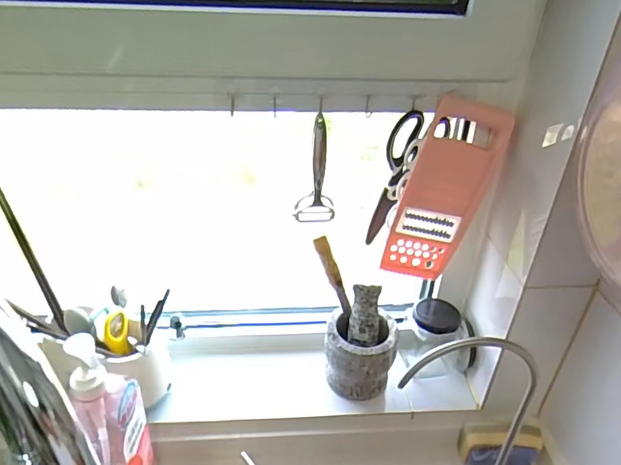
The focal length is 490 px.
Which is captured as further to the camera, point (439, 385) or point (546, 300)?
point (439, 385)

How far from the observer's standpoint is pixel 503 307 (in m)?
0.737

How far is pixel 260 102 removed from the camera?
595 mm

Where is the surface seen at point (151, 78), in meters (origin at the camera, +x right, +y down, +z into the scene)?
(-0.277, -0.269, 0.859)

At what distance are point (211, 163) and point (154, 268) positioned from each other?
0.243m

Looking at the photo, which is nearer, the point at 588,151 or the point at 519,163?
the point at 588,151

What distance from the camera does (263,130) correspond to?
1.019 metres

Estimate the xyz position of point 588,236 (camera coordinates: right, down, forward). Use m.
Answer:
(0.233, 0.003, 0.413)

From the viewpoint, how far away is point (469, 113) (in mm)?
629

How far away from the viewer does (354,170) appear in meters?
0.886

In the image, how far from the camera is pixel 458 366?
0.768 meters

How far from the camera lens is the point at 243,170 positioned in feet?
3.366

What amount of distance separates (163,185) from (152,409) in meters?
0.465

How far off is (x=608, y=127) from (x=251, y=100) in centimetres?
37.7

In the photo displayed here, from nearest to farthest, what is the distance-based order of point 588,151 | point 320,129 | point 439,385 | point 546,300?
point 588,151 → point 320,129 → point 546,300 → point 439,385

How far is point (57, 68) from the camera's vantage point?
78.3 centimetres

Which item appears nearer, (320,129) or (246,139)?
(320,129)

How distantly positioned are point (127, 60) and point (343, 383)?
63.1 centimetres

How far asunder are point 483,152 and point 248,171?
20.34 inches

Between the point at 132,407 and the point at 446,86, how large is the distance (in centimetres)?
53.6

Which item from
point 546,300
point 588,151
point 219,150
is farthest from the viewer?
point 219,150

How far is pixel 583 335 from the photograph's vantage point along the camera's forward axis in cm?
65.0

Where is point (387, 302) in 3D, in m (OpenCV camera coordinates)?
(0.137, 0.126, 0.881)
